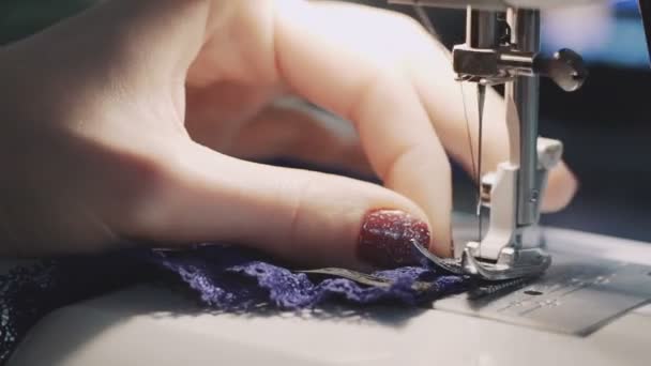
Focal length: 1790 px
estimated depth of point (x=105, y=162) (millimeters): 378
the metal shaft near (x=526, y=116) depth from viewpoint (millimeters): 383
point (x=526, y=146) camera range (millimeters): 385
viewer distance to point (x=311, y=268) (millimeters): 380
depth of point (x=4, y=261) (millimeters): 395
